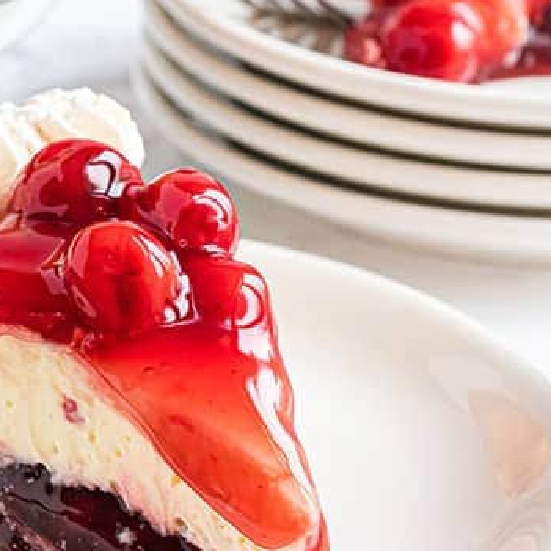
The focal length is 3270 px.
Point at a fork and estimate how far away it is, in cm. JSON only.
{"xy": [302, 2], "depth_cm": 72.9}
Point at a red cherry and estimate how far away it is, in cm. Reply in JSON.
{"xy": [72, 182], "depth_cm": 56.0}
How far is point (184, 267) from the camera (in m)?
0.550
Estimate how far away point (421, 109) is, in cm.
65.8
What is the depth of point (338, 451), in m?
0.583
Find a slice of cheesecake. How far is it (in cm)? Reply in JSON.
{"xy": [40, 363], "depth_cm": 55.3}
